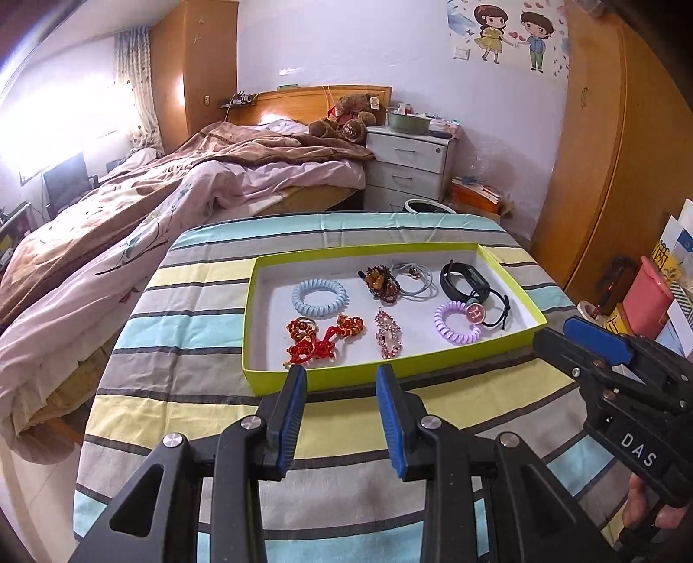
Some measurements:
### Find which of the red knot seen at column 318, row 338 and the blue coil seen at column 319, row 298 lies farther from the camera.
blue coil

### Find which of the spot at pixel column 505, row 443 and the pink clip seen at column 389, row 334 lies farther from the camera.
pink clip seen at column 389, row 334

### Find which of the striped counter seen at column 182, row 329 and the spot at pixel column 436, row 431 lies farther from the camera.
striped counter seen at column 182, row 329

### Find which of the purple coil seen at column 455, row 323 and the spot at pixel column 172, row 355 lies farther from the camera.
purple coil seen at column 455, row 323

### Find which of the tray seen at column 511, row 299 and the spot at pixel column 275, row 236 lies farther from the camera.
spot at pixel column 275, row 236

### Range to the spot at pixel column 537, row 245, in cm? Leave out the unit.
121.7

